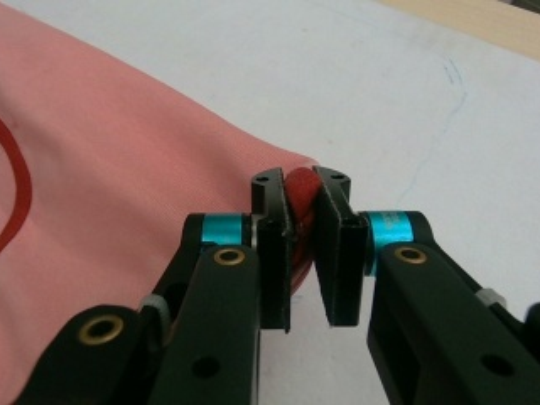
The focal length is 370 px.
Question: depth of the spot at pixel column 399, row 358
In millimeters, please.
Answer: 68

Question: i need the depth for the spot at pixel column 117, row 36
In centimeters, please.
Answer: 22.8

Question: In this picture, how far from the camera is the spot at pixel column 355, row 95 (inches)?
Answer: 7.9

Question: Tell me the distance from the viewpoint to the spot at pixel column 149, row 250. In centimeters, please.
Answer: 14.0

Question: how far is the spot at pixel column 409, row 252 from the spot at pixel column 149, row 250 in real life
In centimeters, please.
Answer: 10.0

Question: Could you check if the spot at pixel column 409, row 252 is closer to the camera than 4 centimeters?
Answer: No.

